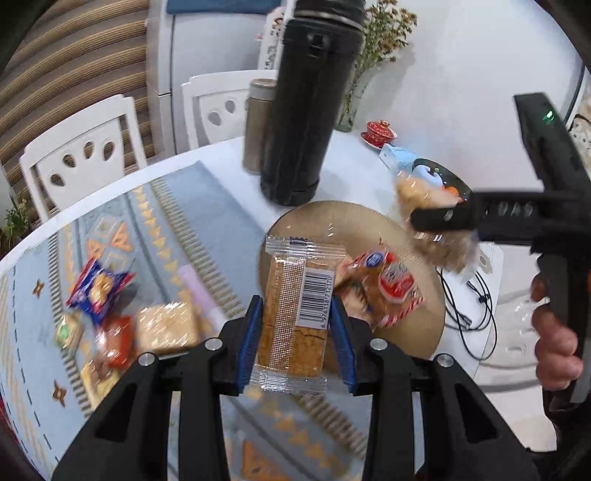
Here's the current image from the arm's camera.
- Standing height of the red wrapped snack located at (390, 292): 78 mm.
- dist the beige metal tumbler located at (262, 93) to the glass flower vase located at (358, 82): 462 mm.
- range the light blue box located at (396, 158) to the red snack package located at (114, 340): 740 mm.
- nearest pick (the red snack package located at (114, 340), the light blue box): The red snack package.
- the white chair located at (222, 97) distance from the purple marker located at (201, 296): 567 mm.
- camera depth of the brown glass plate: 361 mm.
